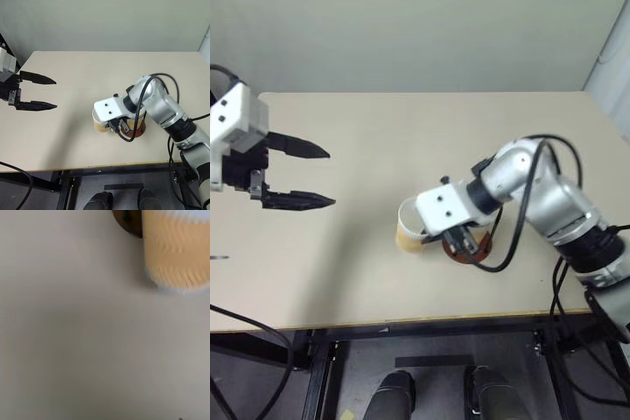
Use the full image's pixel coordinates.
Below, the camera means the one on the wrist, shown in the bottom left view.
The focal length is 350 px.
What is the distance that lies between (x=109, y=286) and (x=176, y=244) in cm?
11.0

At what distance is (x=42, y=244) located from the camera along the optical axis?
0.36m

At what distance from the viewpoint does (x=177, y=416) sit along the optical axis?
27.7cm

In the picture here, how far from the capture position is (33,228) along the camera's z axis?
37.4 cm

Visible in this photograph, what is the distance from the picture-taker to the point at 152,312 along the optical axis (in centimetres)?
31.4

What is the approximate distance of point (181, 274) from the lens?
26.0 centimetres

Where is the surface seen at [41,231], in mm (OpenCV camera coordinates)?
(-69, -90, 370)

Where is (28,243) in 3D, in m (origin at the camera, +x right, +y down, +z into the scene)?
(-0.083, -0.077, 0.368)

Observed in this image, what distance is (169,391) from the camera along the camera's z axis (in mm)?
287

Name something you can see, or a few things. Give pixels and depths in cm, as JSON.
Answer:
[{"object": "paper cup", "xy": [192, 214], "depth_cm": 19.9}]

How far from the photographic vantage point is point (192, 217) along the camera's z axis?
20.1 cm

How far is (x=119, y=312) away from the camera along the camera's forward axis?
1.047 feet
